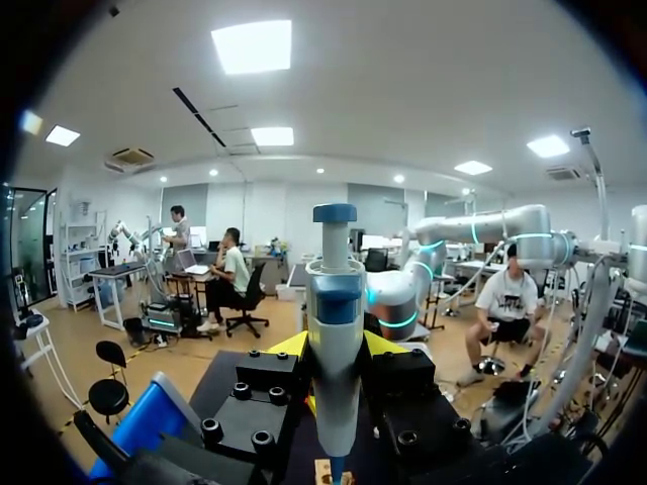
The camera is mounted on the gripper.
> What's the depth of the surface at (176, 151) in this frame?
It's about 261.1 centimetres away.
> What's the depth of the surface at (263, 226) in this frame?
It's about 504.0 centimetres away.
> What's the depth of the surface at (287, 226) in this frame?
It's about 524.2 centimetres away.
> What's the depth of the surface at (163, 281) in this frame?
It's about 221.6 centimetres away.
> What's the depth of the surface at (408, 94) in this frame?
It's about 164.2 centimetres away.
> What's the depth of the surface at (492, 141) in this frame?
It's about 218.0 centimetres away.
